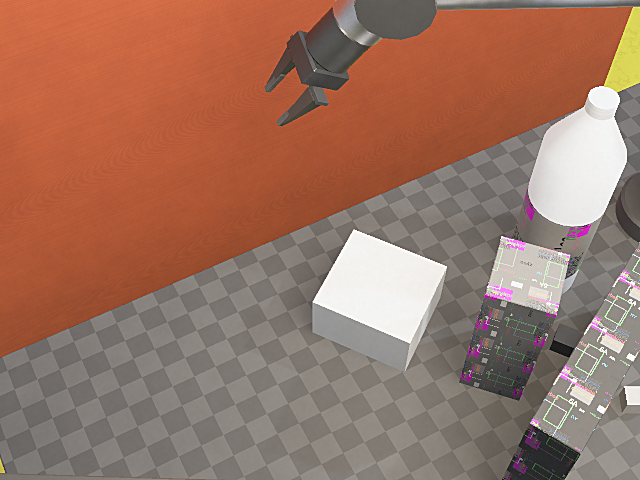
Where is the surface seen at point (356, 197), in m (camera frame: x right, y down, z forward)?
(0.071, -0.082, 1.797)

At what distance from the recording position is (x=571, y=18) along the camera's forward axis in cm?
168.7

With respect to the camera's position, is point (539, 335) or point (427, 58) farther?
point (427, 58)

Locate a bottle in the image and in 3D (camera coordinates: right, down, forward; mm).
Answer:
(574, 180), at (260, -61, 948)

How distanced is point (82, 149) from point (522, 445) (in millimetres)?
773

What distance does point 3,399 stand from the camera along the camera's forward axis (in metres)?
1.059

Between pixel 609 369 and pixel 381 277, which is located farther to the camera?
pixel 381 277

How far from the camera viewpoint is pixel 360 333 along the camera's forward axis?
3.464 feet

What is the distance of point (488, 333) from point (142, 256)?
0.803m

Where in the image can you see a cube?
(564, 340)

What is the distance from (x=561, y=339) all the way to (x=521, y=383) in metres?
0.089

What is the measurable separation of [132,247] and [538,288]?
2.776ft

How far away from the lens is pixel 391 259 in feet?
3.547

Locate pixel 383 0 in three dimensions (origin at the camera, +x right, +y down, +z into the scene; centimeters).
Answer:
(6.4, -24.2, 93.5)

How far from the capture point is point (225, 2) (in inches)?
49.33

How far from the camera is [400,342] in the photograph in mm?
1029

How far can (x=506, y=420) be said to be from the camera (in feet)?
3.439

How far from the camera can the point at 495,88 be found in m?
1.742

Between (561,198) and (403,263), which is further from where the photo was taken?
(403,263)
